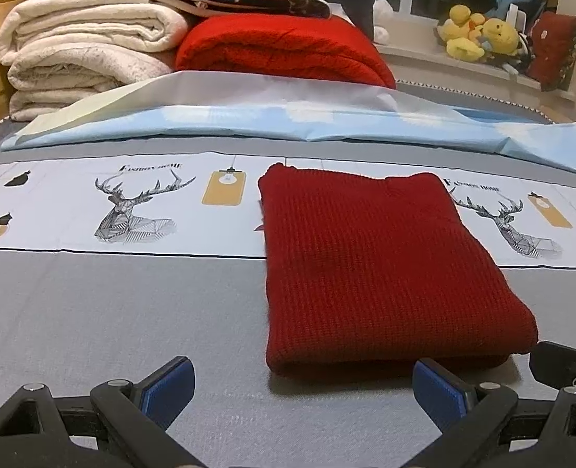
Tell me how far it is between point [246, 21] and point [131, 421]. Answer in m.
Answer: 0.991 m
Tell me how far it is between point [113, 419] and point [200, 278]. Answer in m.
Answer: 0.371 m
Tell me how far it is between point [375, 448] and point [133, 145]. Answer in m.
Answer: 0.742 m
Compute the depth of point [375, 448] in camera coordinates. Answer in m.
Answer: 0.270 m
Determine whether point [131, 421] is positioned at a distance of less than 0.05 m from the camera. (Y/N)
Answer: N
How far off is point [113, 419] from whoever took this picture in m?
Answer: 0.074 m
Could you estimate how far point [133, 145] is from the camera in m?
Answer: 0.777 m
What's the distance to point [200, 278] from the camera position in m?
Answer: 0.439 m
